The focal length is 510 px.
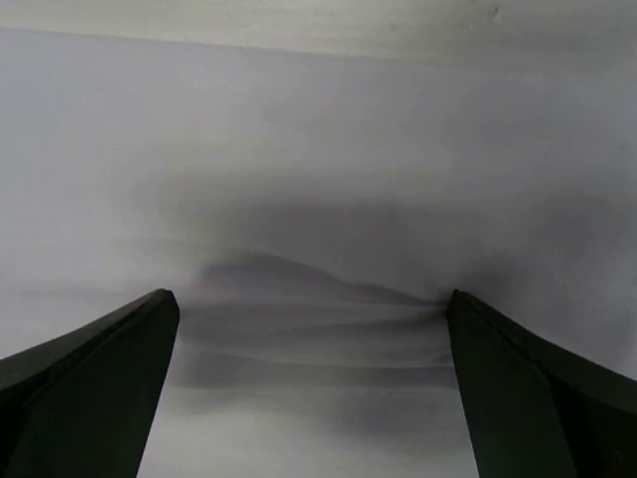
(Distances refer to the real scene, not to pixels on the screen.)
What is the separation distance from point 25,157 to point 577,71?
155mm

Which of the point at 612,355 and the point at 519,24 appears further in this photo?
the point at 612,355

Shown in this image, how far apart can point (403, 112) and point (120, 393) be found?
93mm

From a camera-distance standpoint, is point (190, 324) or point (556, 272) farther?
point (190, 324)

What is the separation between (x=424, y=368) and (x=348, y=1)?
0.358 feet

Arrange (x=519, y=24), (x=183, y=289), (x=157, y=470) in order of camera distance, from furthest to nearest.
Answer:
(x=157, y=470) → (x=183, y=289) → (x=519, y=24)

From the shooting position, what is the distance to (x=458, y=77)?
0.401 feet

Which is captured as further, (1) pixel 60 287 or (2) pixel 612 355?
(1) pixel 60 287

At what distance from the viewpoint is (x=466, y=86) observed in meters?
0.123

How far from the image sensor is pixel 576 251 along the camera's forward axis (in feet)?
0.443

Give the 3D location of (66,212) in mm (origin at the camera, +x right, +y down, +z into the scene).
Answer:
(-80, -8, 163)

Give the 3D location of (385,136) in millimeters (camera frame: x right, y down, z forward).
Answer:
(17, -26, 132)

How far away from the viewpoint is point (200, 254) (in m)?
0.160

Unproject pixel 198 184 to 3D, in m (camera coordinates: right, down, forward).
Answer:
(-0.035, -0.016, 0.149)

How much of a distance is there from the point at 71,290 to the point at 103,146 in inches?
2.25

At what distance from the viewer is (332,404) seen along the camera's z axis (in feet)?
0.580

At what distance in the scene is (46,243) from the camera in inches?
6.71

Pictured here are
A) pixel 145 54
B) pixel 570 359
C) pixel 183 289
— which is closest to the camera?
pixel 570 359

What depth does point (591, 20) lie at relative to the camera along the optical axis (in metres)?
0.111

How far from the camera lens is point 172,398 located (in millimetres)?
192

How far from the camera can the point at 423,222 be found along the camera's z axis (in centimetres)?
14.0

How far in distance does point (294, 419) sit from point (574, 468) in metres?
0.124

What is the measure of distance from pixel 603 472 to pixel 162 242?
0.433 feet
